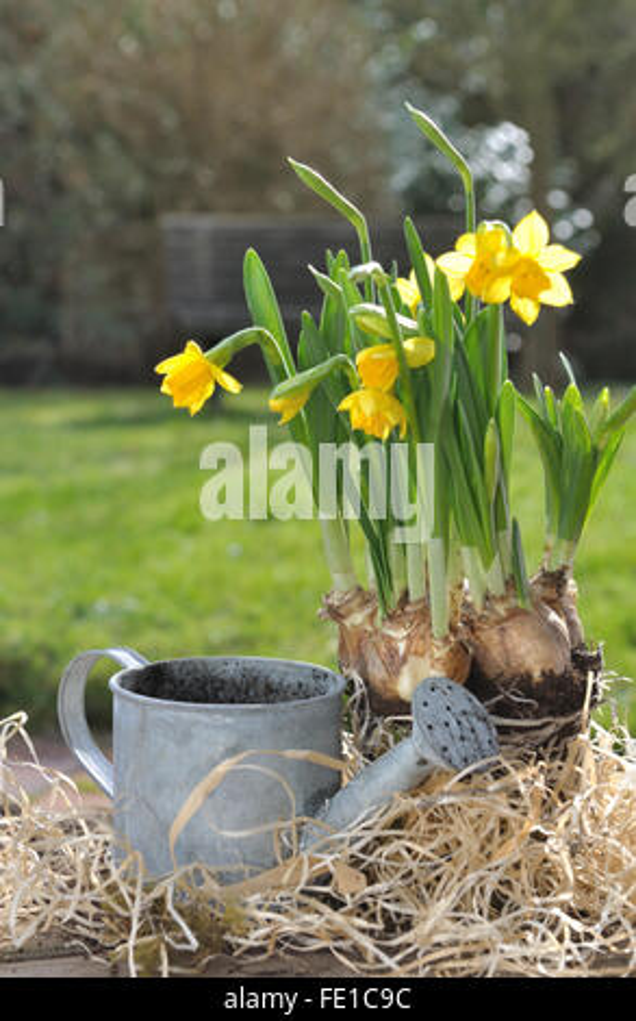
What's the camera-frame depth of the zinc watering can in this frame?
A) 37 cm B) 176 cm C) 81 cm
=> C
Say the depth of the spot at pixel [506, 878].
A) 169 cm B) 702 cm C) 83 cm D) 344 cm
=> C
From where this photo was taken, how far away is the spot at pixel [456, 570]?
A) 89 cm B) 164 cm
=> A
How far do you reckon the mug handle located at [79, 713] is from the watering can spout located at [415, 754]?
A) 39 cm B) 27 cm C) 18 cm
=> C
